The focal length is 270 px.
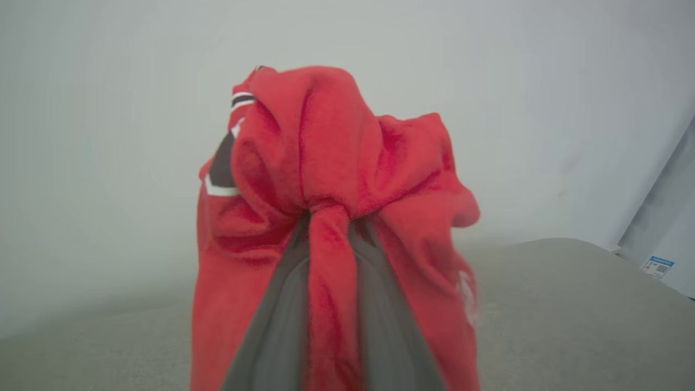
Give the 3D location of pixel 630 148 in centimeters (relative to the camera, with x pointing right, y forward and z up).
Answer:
(78.0, 69.1, 10.7)

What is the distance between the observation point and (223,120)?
0.408 metres

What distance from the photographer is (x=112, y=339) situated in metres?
0.307

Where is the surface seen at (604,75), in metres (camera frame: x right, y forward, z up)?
(0.577, 0.565, 0.251)

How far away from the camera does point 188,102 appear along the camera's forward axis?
15.21 inches

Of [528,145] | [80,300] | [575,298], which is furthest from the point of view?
[528,145]

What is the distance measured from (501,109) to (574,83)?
19.4cm

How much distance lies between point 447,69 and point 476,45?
67 millimetres

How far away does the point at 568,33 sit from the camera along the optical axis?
0.499m

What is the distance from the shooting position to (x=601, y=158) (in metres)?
0.672

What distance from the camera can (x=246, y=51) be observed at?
0.379m

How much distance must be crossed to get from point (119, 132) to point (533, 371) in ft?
2.043

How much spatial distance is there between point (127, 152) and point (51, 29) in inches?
6.84

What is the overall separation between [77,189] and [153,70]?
22.3 cm

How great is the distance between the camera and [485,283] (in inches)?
16.92

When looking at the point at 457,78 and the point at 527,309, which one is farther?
the point at 457,78

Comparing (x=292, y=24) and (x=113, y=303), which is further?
(x=113, y=303)

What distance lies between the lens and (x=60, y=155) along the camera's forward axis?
1.213 feet

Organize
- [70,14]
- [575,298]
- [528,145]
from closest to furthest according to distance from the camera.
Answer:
1. [70,14]
2. [575,298]
3. [528,145]

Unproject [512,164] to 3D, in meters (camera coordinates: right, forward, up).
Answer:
(0.377, 0.594, 0.051)

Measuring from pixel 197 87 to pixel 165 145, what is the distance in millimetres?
103

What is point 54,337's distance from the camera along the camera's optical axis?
303 millimetres

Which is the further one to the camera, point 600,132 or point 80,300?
point 600,132
